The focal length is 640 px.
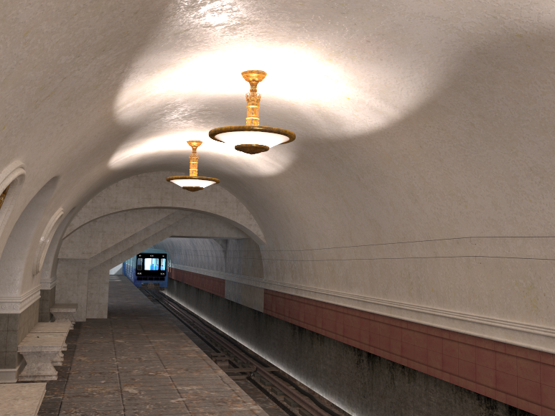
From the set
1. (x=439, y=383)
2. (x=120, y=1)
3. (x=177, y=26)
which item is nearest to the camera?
(x=120, y=1)

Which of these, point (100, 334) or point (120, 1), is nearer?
point (120, 1)

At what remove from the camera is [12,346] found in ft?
30.4

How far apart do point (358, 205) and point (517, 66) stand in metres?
5.30

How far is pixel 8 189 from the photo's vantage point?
5580 mm

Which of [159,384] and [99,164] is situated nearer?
[159,384]

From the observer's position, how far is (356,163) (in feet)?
30.8

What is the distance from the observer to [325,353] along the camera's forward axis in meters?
13.3

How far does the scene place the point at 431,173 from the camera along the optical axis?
7.83 meters

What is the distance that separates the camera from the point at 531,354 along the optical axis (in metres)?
6.87

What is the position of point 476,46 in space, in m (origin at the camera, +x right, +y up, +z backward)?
(1.68, 1.37, -5.35)

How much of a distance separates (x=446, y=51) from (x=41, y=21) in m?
3.63

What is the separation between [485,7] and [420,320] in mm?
5434

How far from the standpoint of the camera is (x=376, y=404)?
1080cm

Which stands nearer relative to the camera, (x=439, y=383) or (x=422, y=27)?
(x=422, y=27)

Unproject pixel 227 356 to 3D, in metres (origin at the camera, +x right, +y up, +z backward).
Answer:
(-1.45, -4.27, -18.55)

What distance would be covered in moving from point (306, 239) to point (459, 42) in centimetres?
869

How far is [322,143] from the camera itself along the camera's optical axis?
9.58m

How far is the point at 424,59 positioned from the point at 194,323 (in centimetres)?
2129

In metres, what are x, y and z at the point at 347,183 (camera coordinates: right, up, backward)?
(1.13, 0.39, -10.24)

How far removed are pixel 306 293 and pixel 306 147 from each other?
5.01m

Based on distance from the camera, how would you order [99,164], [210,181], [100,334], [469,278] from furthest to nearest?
[100,334]
[210,181]
[99,164]
[469,278]

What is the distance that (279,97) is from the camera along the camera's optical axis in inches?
329
